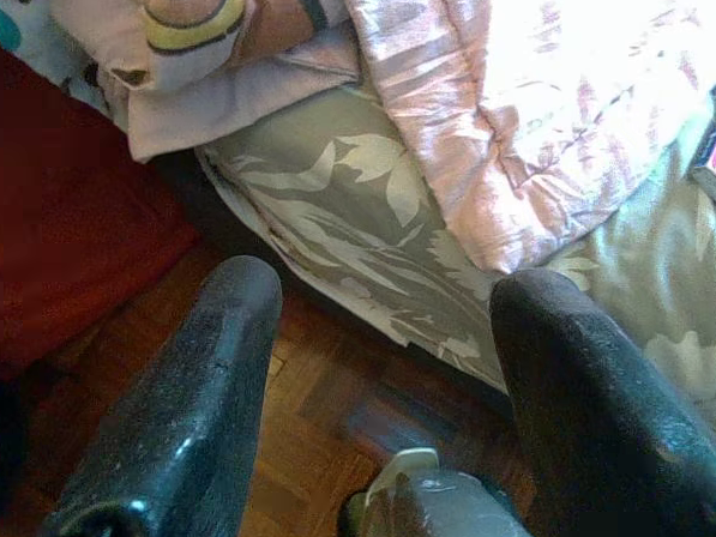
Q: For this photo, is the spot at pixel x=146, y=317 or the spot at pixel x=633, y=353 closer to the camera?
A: The spot at pixel x=633, y=353 is closer to the camera.
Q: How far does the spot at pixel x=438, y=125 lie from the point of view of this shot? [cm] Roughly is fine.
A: Its depth is about 29 cm.
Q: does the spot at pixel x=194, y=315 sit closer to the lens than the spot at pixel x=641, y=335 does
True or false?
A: True
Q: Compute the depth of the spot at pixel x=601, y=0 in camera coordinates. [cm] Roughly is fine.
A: It's about 30 cm away.
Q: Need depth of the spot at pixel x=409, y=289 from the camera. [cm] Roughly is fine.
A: Depth: 41 cm.
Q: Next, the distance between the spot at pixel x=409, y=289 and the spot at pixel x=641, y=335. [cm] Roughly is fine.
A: I get 17 cm.
